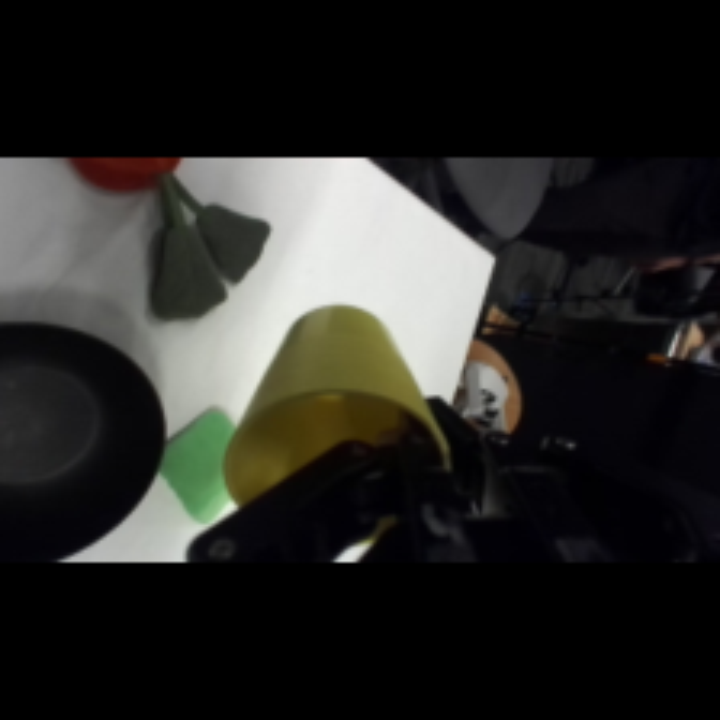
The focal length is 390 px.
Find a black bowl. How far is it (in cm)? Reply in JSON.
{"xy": [65, 422], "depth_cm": 31.4}
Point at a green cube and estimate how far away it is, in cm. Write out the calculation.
Location: (200, 461)
Opposite edges: (194, 518), (199, 416)
Size in the image = √((199 - 194)² + (518 - 416)²) = 102 px
True size ≈ 9.4 cm
Distance = focal length × true size / size in the image = 390 × 9.4 / 102 = 35.9 cm
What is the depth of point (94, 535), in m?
0.29
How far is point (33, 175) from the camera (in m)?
0.29
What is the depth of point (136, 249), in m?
0.33
